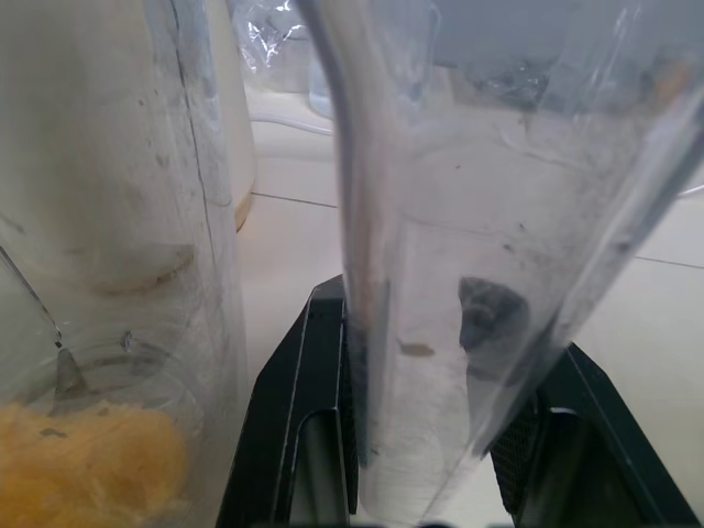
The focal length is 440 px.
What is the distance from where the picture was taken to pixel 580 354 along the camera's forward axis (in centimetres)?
7.3

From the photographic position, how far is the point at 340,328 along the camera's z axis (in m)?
0.070

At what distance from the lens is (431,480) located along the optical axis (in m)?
0.085

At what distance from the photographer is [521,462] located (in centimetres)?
6.6

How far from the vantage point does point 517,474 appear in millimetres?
67

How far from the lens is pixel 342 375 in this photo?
63mm

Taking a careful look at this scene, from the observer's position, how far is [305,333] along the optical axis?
0.070 meters

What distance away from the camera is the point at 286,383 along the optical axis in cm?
6.2

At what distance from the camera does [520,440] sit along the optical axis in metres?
0.067
